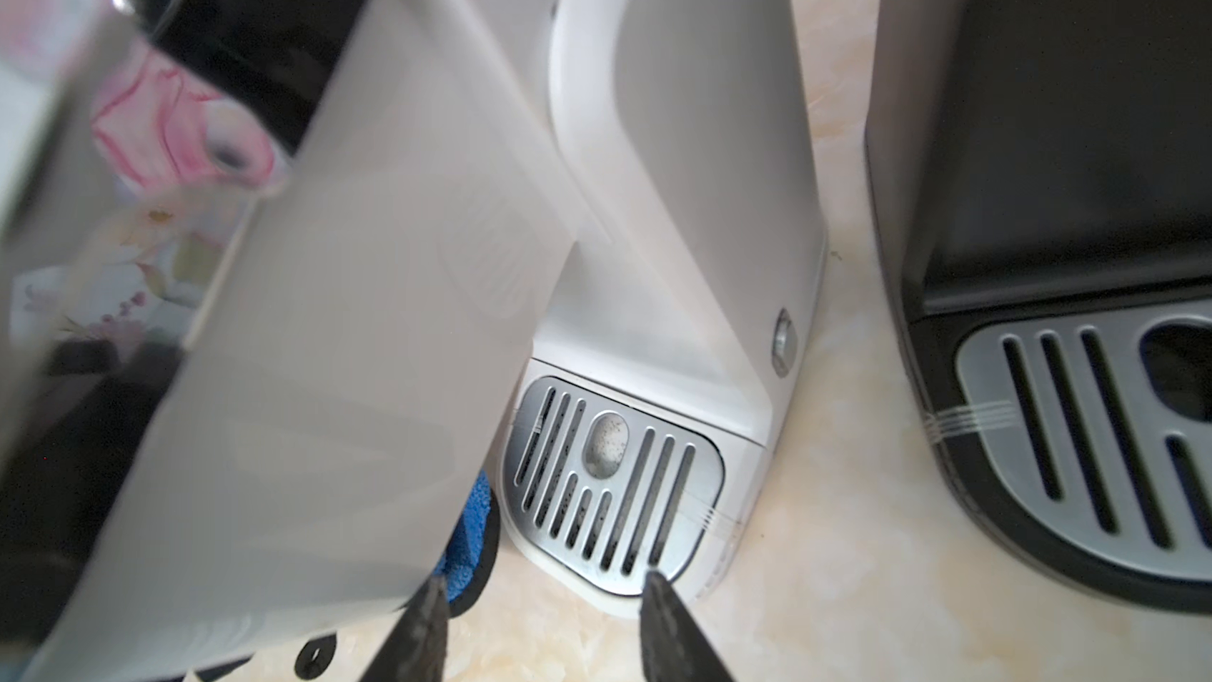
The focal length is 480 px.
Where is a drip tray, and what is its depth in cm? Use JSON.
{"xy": [1089, 376], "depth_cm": 14.6}
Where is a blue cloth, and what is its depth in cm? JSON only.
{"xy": [460, 557], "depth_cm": 20.3}
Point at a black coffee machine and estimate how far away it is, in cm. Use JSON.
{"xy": [1055, 116], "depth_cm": 10.6}
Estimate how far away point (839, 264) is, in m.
0.212
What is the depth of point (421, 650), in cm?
7.4
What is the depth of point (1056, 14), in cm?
8.9
